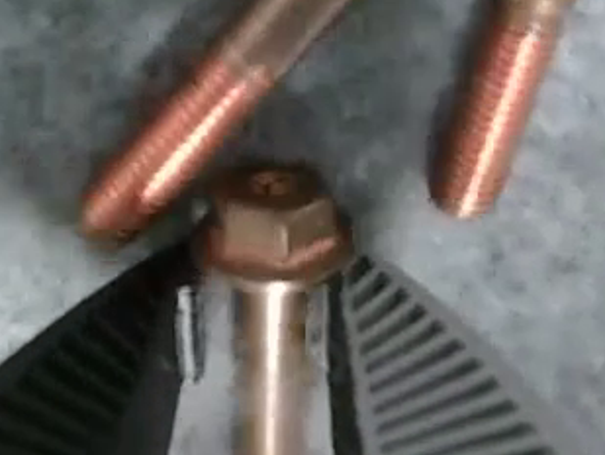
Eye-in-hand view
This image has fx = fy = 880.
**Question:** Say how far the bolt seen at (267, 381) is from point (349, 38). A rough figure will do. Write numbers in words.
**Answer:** four centimetres

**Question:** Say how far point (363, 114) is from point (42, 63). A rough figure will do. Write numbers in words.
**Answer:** four centimetres

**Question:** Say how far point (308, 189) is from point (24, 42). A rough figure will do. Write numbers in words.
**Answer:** four centimetres

